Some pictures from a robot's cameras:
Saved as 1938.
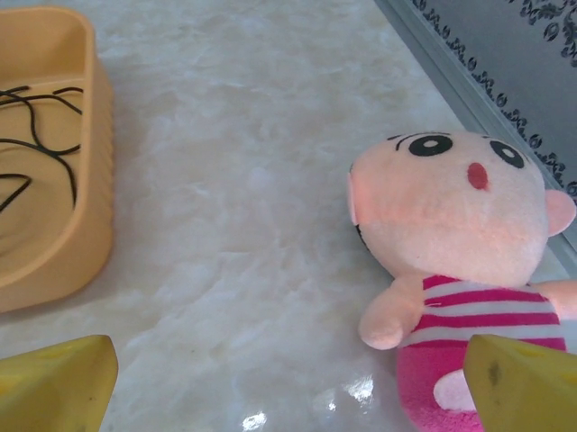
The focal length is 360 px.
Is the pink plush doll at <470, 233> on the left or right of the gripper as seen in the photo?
right

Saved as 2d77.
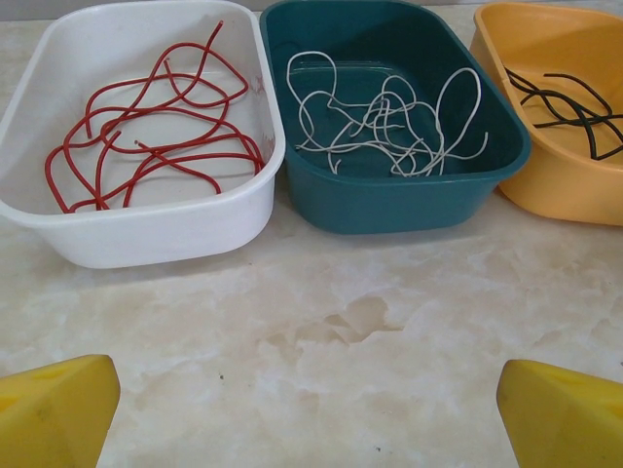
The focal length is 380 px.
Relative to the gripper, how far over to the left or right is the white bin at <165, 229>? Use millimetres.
74 left

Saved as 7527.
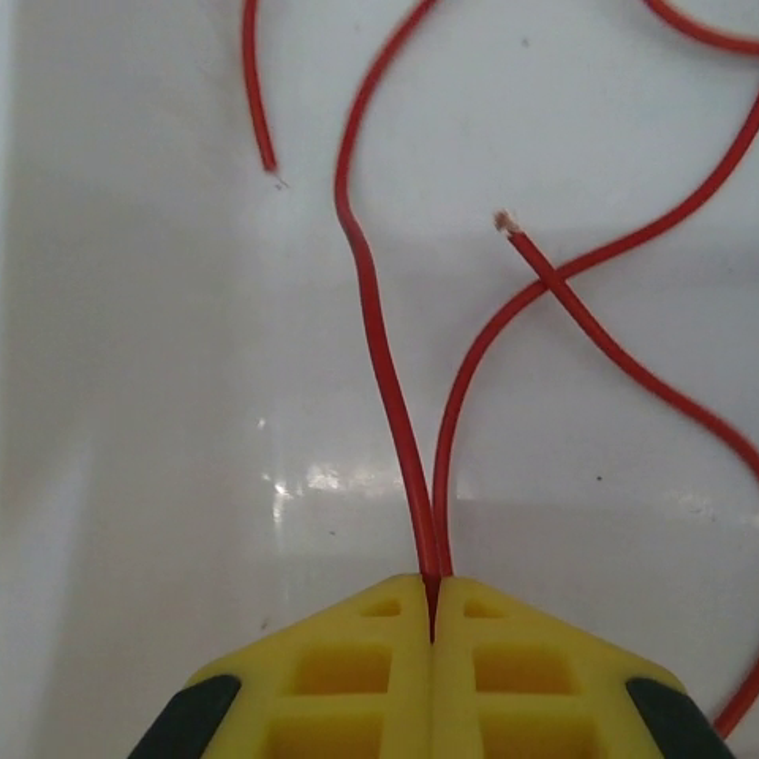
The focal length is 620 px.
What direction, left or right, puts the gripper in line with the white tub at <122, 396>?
left

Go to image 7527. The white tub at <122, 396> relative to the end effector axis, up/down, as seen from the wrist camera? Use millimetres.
24 up

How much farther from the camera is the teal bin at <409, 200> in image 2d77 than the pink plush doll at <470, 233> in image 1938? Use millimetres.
55

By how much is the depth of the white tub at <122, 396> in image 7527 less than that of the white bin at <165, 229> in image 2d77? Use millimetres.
94

